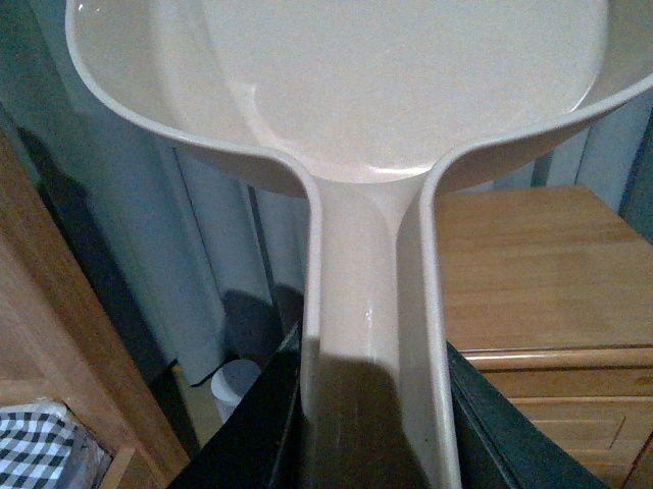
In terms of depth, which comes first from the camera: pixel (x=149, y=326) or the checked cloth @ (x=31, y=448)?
the checked cloth @ (x=31, y=448)
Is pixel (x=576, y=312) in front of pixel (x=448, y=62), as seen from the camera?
no
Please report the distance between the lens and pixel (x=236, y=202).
79.7 cm
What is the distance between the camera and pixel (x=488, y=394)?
7.7 cm
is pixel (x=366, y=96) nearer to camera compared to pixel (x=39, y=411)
yes
